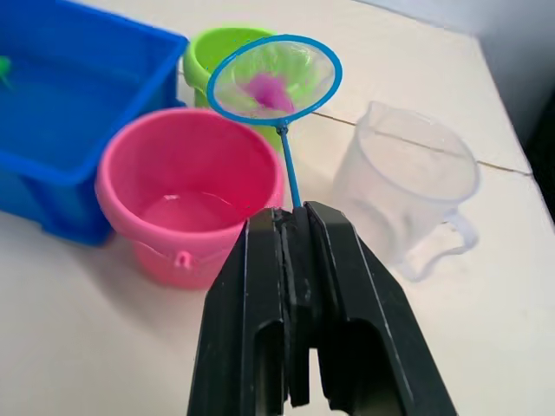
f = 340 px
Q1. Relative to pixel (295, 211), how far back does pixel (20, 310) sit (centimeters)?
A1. 13.6

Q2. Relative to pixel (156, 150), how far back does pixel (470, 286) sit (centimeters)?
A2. 4.7

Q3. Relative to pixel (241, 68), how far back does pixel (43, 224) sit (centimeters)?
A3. 4.2

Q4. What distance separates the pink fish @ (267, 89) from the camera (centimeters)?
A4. 20.3

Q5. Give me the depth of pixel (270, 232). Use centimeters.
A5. 7.4

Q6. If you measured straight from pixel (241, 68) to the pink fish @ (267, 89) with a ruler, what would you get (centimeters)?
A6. 2.2

